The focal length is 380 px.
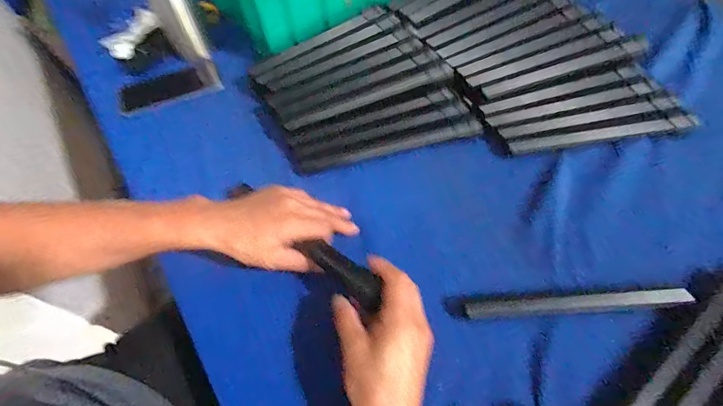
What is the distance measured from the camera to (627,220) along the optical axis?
1.444ft

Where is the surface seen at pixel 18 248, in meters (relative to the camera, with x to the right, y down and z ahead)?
(-0.304, 0.040, 0.335)

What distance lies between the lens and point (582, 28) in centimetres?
57.9

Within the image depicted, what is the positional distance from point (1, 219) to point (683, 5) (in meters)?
0.956

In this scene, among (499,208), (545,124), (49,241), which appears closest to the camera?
(49,241)

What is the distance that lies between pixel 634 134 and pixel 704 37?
25.4 centimetres

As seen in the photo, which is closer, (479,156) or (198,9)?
(479,156)

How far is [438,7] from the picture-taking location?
2.031ft

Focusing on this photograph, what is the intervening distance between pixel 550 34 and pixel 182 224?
58.3cm

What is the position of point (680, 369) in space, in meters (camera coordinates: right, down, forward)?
(0.288, 0.151, 0.340)

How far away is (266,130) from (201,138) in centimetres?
10.8

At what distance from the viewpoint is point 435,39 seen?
0.601 meters

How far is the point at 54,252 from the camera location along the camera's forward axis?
0.349 m

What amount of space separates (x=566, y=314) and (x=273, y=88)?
0.481m

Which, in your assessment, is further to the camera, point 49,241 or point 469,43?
point 469,43

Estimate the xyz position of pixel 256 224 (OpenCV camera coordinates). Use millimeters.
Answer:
(-105, 21, 377)

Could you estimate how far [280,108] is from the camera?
550 millimetres

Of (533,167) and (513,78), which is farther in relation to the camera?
(513,78)

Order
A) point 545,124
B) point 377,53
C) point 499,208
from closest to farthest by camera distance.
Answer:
point 499,208 → point 545,124 → point 377,53

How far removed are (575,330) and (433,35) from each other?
0.468 m

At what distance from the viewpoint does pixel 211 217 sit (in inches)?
14.78

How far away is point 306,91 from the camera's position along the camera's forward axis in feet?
1.820

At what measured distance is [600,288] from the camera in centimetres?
38.8
